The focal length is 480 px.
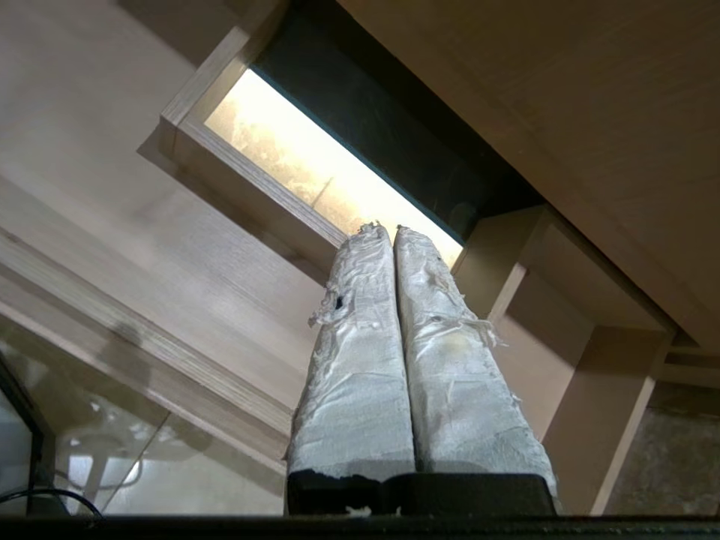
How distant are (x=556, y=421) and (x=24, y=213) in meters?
0.69

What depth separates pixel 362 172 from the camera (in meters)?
0.63

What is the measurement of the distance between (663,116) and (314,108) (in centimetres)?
39.1

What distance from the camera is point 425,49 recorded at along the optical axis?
417mm

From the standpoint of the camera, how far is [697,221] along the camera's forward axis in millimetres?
416

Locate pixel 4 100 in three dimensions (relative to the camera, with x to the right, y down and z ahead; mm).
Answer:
(-335, -160, 447)

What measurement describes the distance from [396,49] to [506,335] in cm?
41.1

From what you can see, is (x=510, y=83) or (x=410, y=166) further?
(x=410, y=166)

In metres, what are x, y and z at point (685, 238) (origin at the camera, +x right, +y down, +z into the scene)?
(0.294, -0.029, 0.442)

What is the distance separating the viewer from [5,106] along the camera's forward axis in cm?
44.7

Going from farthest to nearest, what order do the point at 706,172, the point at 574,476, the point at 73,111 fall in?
1. the point at 574,476
2. the point at 73,111
3. the point at 706,172

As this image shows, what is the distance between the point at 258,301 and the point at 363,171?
0.724 ft

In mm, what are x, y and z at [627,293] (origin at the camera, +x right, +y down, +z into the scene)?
(328, 29, 601)

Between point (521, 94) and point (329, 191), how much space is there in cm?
26.9

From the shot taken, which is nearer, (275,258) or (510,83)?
(510,83)

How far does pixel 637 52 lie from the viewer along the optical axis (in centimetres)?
31.4

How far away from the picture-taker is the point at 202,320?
1.670 feet

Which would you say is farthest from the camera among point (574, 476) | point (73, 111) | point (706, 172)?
point (574, 476)

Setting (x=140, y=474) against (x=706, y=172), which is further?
(x=140, y=474)

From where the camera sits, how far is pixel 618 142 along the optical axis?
0.39 metres

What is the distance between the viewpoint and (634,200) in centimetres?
43.8

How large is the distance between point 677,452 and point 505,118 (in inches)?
20.58

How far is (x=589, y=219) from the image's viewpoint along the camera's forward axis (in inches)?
19.82
